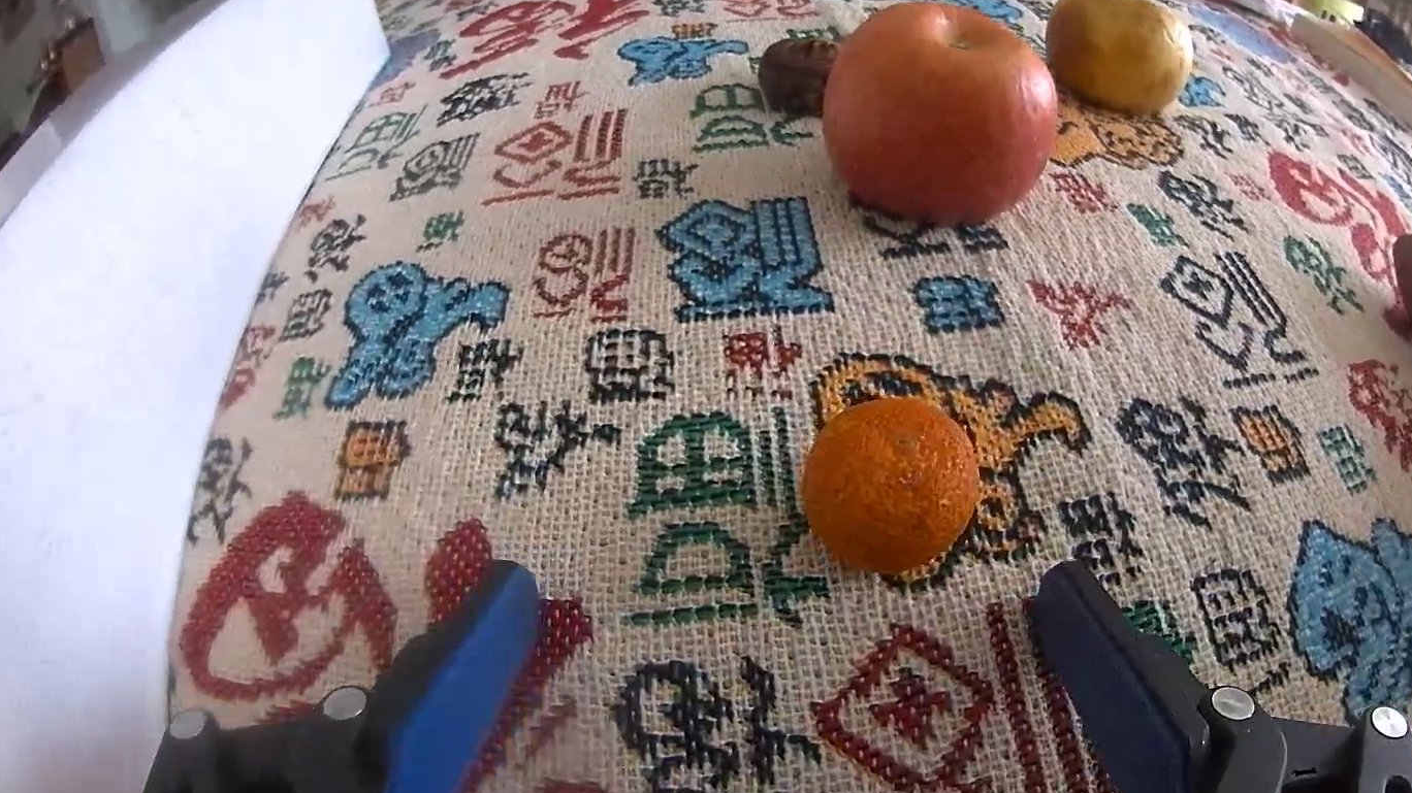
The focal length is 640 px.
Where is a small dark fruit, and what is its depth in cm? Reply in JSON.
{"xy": [797, 76], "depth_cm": 20.7}
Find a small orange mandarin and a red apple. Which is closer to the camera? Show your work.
Small orange mandarin: at (889, 484), depth ≈ 10.3 cm
Red apple: at (939, 112), depth ≈ 14.3 cm
Depths: 10.3 < 14.3
Answer: small orange mandarin
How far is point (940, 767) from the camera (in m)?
0.093
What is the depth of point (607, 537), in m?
0.121
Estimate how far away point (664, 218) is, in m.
0.181
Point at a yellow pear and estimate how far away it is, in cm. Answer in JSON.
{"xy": [1121, 48], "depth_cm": 19.8}
